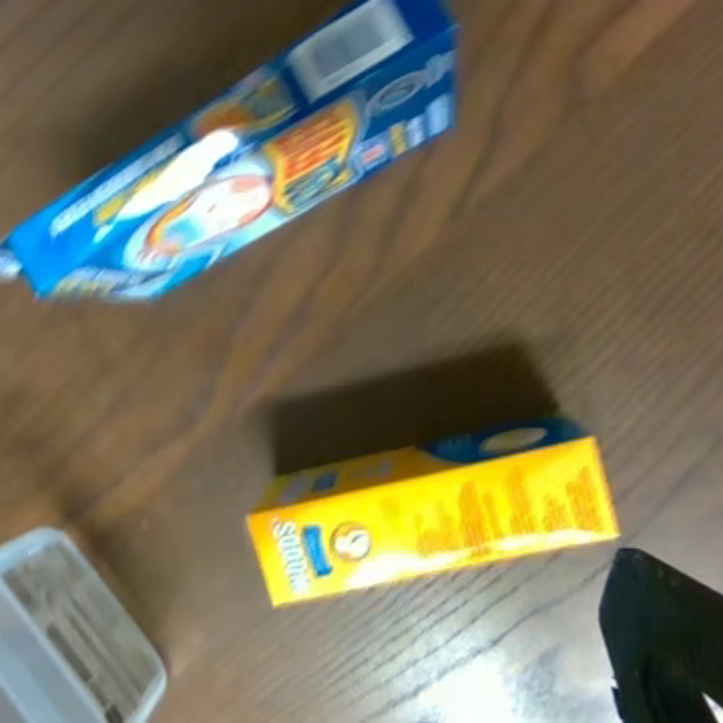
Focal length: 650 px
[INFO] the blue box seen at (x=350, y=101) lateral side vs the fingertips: right
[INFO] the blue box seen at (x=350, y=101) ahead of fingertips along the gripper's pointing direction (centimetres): 16.2
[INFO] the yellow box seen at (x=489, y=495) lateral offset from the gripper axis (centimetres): 8.0 to the right
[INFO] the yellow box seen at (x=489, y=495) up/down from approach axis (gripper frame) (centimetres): 8.0 down
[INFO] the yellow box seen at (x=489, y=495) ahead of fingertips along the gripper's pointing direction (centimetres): 13.5
